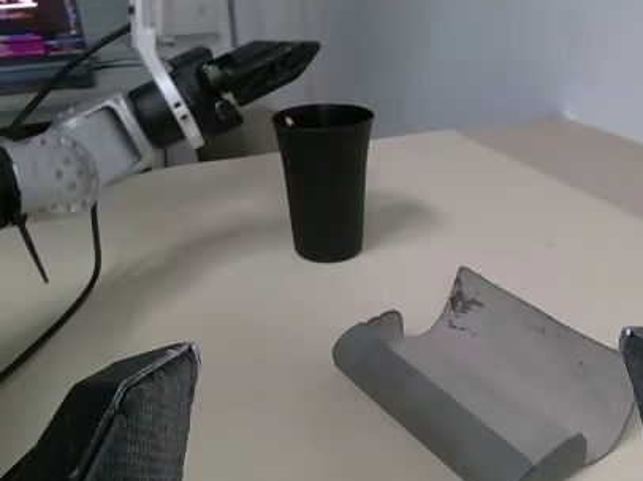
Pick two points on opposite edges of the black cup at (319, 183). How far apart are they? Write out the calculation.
True size ≈ 6.2 cm
Endpoints: (287, 183), (365, 183)
Apparent size = 365 - 287 = 78 px
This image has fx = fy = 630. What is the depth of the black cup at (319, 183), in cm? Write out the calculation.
Distance from the camera = focal length * true size / apparent size = 630 * 6.2 / 78 = 50.1 cm
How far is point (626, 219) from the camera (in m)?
0.607
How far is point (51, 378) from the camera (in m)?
0.399
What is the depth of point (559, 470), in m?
0.307
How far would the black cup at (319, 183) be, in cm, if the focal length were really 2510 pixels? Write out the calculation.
Distance from the camera = focal length * true size / apparent size = 2510 * 6.2 / 78 = 199.5 cm
